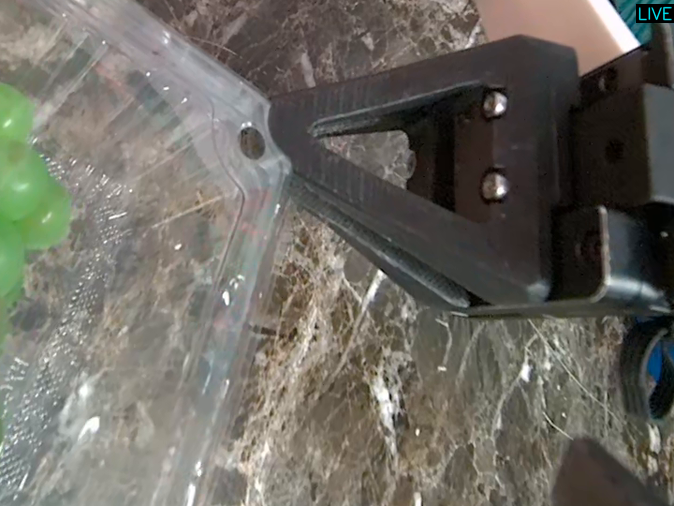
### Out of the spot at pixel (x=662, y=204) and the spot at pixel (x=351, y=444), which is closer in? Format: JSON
{"value": "spot at pixel (x=662, y=204)"}

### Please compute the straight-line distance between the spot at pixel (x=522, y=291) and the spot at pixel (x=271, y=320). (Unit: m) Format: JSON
{"value_m": 0.112}

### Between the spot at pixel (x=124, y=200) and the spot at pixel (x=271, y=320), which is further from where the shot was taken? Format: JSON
{"value": "spot at pixel (x=271, y=320)"}

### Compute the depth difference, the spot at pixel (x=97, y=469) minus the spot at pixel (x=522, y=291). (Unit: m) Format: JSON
{"value_m": 0.041}

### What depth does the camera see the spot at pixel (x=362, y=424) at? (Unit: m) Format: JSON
{"value_m": 0.261}

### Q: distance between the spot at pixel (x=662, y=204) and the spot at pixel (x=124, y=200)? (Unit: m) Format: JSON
{"value_m": 0.152}

